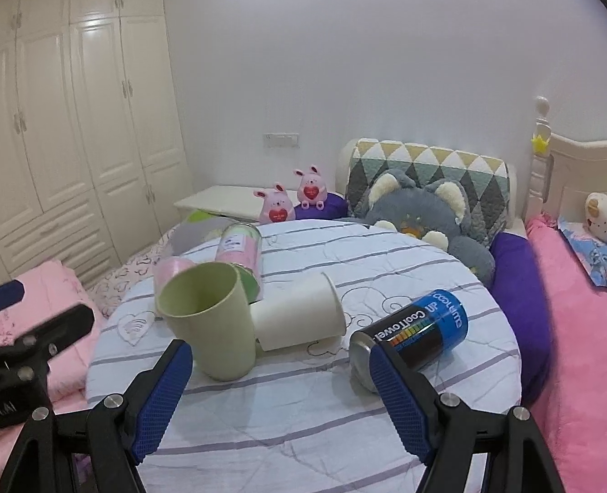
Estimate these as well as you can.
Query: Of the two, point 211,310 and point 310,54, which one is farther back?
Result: point 310,54
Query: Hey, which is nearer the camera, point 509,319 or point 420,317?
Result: point 420,317
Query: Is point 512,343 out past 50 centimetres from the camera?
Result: nope
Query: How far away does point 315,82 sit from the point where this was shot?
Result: 123 centimetres
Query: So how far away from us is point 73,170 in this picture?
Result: 130 centimetres
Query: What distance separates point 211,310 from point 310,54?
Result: 140 centimetres
